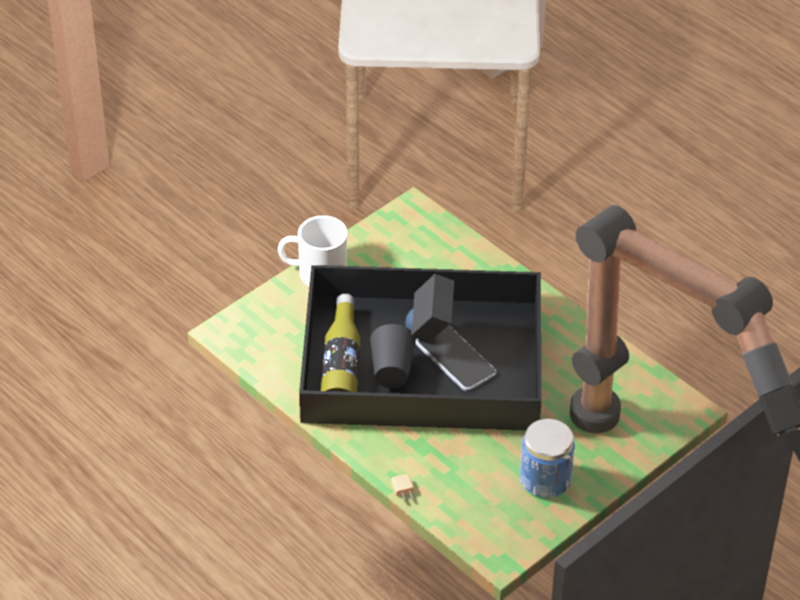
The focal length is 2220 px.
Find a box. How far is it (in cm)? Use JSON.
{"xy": [432, 307], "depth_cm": 371.8}
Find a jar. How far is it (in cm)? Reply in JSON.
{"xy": [547, 458], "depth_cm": 353.2}
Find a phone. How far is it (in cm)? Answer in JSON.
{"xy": [458, 359], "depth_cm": 380.0}
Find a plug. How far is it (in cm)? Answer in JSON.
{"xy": [403, 486], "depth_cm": 359.9}
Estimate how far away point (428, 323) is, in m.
3.727
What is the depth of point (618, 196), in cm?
519.7
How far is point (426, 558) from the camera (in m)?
4.455
